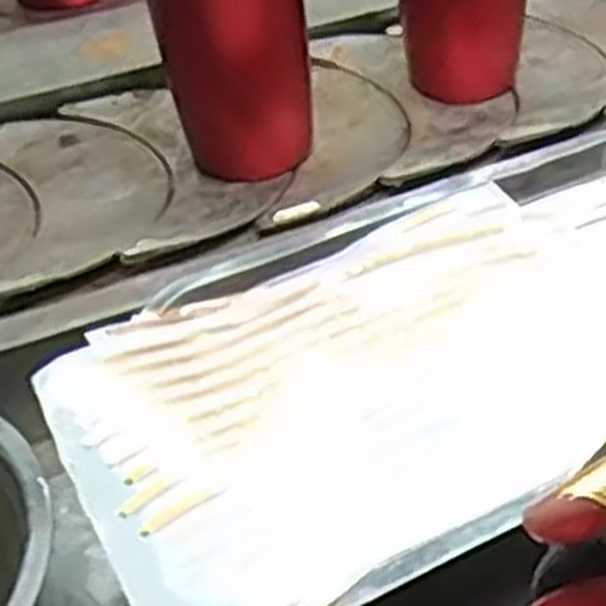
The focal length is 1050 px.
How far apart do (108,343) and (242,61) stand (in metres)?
0.194

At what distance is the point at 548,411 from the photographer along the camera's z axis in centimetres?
44.2

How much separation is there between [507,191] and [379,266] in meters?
0.086

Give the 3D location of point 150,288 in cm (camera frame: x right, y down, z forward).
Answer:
(-7.5, -0.8, 54.9)

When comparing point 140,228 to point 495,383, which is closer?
point 495,383

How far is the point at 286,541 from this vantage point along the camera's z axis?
39.8 cm

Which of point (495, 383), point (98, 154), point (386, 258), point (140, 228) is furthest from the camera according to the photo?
point (98, 154)

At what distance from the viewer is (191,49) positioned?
0.592m

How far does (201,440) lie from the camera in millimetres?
444

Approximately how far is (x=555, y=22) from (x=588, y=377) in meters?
0.381

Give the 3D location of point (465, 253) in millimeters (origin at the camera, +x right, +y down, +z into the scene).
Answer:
(81, -25, 520)

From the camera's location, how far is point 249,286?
518 mm

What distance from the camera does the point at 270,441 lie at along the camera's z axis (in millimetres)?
443

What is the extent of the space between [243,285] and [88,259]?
0.104 meters

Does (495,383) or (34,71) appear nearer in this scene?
(495,383)

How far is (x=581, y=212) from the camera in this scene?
21.37 inches

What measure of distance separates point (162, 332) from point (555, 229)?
0.202 metres

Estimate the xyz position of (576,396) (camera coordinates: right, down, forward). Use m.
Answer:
(0.119, 0.041, 0.449)

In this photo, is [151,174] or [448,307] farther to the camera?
[151,174]

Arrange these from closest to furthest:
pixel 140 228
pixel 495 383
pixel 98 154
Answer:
pixel 495 383, pixel 140 228, pixel 98 154

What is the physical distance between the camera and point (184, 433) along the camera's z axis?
445 millimetres

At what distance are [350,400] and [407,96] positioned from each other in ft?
0.962

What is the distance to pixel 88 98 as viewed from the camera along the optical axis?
70.9 centimetres
